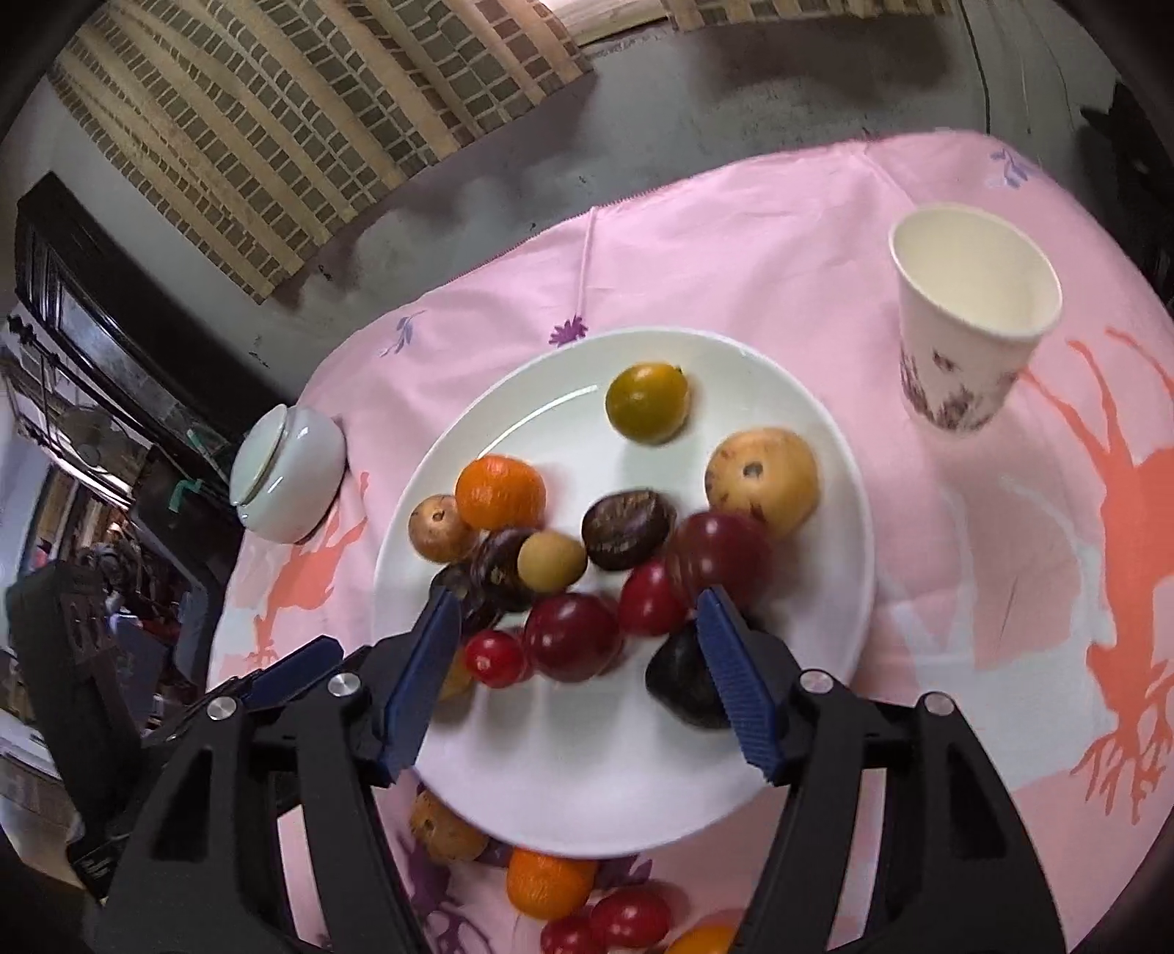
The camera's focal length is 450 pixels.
<question>Between the lidded white jar and the small tan fruit at x=552, y=561, which one has the shorter length in reality?</question>
<answer>the small tan fruit</answer>
<question>right or left: where does the white plate at x=587, y=756 have to go to get to the lidded white jar?</question>
<answer>left</answer>
<question>is the lidded white jar down or up from the white plate at x=587, y=756 in the frame</question>
<answer>up</answer>
<question>From the camera's view, to reach the lidded white jar, which way must the small red tomato at x=495, y=657 travel horizontally?</question>
<answer>left</answer>
<question>Look at the white plate at x=587, y=756. Is the lidded white jar farther from the camera than that, or closer?</question>
<answer>farther</answer>
<question>Seen from the wrist camera, is moving the lidded white jar toward the small tan fruit at x=552, y=561 a move to the right or to the left?</question>
<answer>right</answer>
